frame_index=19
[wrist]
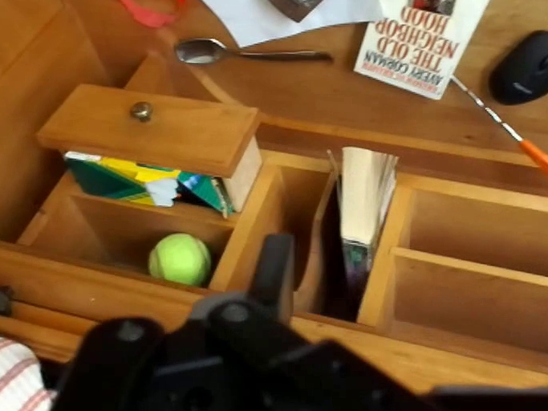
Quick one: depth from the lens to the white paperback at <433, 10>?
approximately 58.1 cm
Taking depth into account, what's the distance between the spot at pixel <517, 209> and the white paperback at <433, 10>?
approximately 21.9 cm
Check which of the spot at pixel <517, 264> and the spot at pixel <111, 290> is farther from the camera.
the spot at pixel <517, 264>
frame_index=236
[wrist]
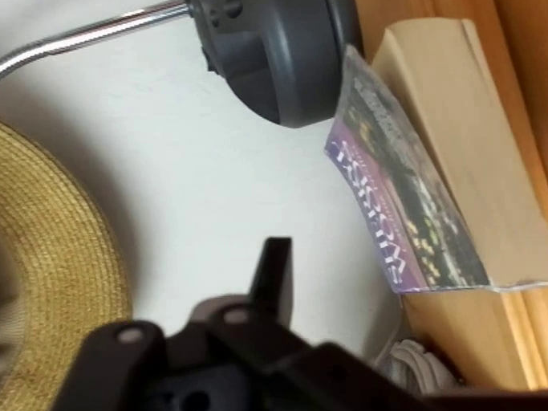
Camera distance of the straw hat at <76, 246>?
approximately 44.7 cm
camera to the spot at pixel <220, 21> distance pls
approximately 37.3 cm
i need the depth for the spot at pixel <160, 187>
approximately 51.1 cm
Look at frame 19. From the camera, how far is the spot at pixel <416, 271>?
approximately 56.8 cm
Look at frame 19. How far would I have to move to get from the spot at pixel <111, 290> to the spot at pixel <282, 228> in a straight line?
approximately 22.5 cm
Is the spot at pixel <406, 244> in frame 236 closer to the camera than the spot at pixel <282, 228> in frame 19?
yes
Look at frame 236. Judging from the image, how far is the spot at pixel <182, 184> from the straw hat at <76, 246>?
approximately 10.4 cm
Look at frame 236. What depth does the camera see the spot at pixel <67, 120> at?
approximately 49.7 cm
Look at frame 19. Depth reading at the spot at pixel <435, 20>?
approximately 58.9 cm
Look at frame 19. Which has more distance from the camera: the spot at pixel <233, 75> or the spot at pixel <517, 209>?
the spot at pixel <233, 75>
